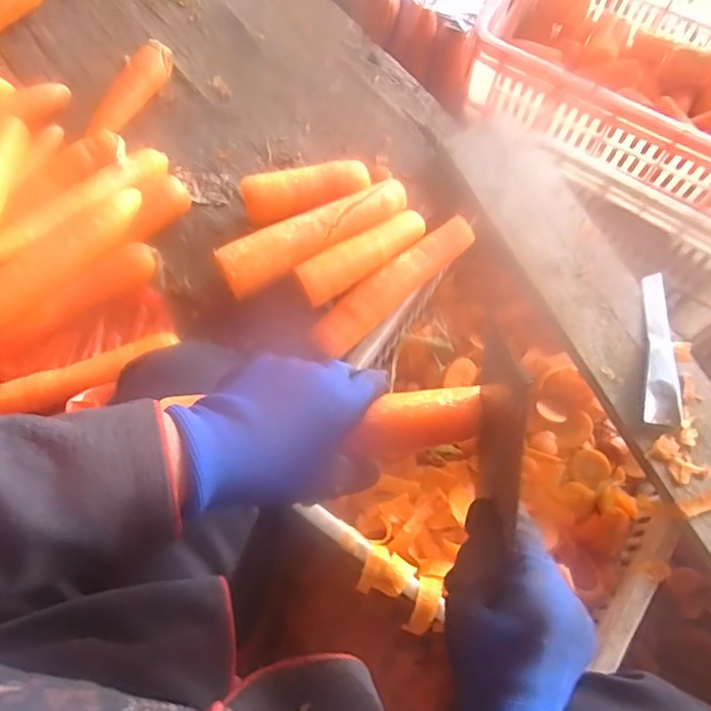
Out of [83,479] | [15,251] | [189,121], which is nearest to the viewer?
[83,479]

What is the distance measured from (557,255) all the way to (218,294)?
1.180 ft

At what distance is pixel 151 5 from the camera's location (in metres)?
0.754

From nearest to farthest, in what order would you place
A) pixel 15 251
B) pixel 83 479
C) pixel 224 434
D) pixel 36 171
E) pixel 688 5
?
1. pixel 83 479
2. pixel 224 434
3. pixel 15 251
4. pixel 36 171
5. pixel 688 5

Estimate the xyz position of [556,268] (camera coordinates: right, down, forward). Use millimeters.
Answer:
(210, -91, 599)

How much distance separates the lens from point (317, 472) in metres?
0.333

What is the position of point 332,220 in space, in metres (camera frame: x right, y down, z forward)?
(-0.024, -0.139, 0.588)

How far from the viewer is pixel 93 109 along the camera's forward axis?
67.5 cm

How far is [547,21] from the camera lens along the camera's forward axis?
0.964 meters

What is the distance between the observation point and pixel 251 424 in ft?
1.068

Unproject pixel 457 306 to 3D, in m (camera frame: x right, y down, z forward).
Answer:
(0.128, -0.061, 0.724)

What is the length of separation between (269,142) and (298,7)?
0.217m

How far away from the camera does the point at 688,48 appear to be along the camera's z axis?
89.7cm

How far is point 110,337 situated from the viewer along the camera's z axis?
0.581m

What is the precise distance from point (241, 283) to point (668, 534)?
46.4 cm

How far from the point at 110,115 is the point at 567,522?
0.681 m

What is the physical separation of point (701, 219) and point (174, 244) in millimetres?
591

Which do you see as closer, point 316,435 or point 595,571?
point 316,435

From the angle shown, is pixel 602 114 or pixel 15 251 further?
pixel 602 114

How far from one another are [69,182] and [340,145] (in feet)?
0.994

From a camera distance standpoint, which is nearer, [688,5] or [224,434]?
[224,434]

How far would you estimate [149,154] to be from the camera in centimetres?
63.6

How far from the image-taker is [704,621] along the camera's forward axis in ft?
2.505
